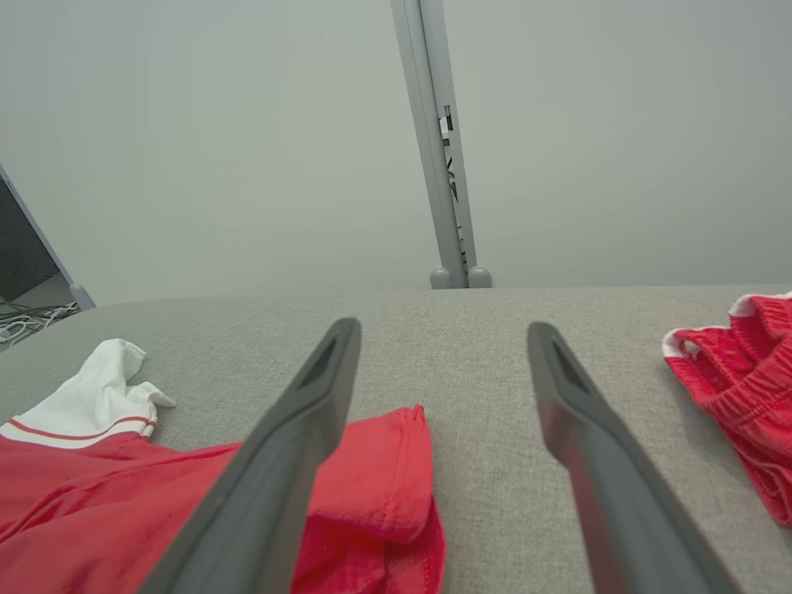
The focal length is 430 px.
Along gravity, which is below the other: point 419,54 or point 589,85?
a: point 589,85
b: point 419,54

a

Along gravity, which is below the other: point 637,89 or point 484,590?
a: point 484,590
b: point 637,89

a

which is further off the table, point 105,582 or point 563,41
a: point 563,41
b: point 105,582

a

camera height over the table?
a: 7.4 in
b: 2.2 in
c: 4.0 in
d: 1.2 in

a

